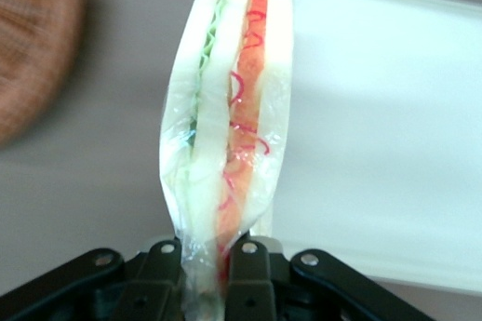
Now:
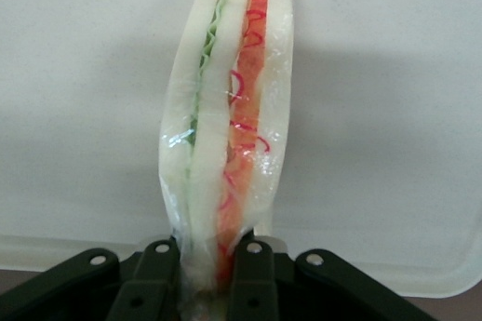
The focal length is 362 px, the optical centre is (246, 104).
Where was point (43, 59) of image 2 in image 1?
[325, 120]
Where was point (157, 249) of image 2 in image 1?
on the gripper
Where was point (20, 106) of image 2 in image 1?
[302, 149]
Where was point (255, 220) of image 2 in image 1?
moved
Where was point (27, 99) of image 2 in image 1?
[307, 145]
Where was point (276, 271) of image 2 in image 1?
on the gripper
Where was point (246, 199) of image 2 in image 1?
moved
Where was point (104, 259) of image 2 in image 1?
on the gripper
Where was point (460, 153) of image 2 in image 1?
out of view
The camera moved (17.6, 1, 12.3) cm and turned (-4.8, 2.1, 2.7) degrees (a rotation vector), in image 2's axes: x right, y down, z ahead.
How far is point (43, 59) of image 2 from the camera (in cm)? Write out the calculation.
Same point in image 1: (325, 120)
Lens distortion: small
With the camera's turn undone = (325, 120) rotated by (4.8, -2.1, -2.7) degrees = (311, 86)
Shift in x = 311 - 43 = 268 px
Pixels from centre = 311 - 246 = 65 px
Depth = (focal length × move right - pixels from centre × move ahead) / shift = (362 × 17.6 - 65 × 12.3) / 268 = (6371.2 - 799.5) / 268 = 5571.7 / 268 = 20.8 cm
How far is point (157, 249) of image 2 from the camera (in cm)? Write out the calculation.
Same point in image 1: it moves with the camera, so can't triangulate
Estimated depth ≈ 11.7 cm
